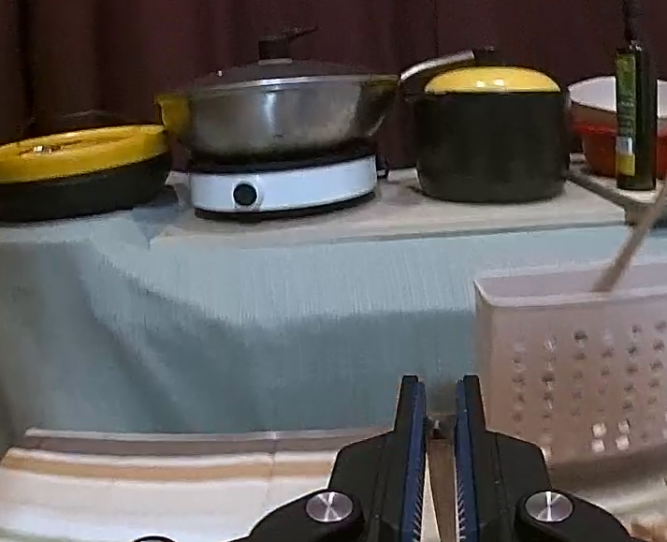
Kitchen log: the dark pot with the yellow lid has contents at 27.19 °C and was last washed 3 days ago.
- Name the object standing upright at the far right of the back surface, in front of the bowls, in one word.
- Bottle
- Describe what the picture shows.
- A black two-fingered gripper points toward a cooking area with pans and a pot on a raised surface covered in light blue cloth, with a perforated holder and a striped cloth in front.
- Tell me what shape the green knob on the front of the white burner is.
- The knob is round, but black, not green.
- Could you tell me how far apart the white perforated basket located at (x=608, y=386) and the point at (x=487, y=3) really are? Roughly is fine.
- 851 mm
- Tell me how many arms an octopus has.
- An octopus has eight arms.
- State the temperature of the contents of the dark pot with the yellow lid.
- The contents of the dark pot are at 27.19 °C.
- What's the camera depth reading for the white perforated basket located at (x=608, y=386)? Roughly is fine.
- 336 mm
